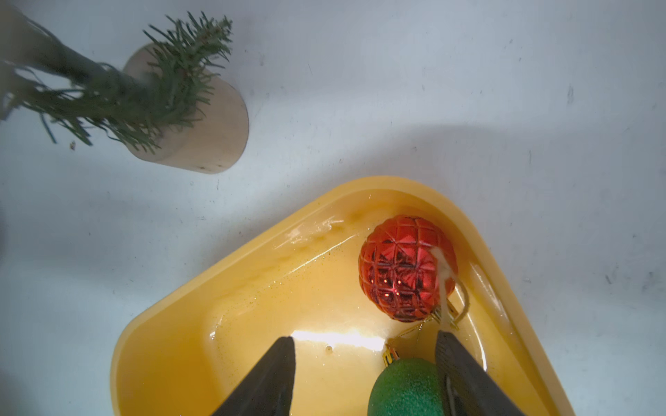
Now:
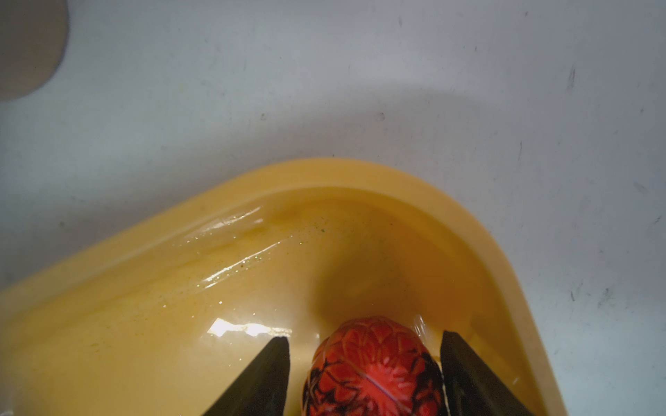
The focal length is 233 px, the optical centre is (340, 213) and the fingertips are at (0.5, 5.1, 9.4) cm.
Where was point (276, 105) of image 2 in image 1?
[348, 153]
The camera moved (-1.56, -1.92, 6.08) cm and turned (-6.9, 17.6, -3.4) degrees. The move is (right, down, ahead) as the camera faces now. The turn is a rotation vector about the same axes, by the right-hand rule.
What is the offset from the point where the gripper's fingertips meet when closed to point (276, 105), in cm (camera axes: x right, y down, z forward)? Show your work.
Same point in image 1: (348, 153)
Lens distortion: small
With the camera's turn undone = (348, 153) rotated by (6.9, -17.6, 3.4) degrees = (278, 117)
Parallax in y = 117 − 105 = 12 px
Pixels from centre = 117 − 213 = -96 px
Depth = (focal length × move down − pixels from centre × move ahead) / parallax = (233 × (-1.92) − (-96) × 6.08) / 12 = (-447.36 − (-583.68)) / 12 = 136.32 / 12 = 11.4 cm
Right of the camera ≈ -3.1 cm
Down from the camera ≈ -4.9 cm
Offset = (right, down, depth) − fingertips = (-3.1, -4.9, 11.4) − (0.5, 5.1, 9.4) = (-3.6, -10.0, 2.0) cm
Would closing now pinch that exact spot? no
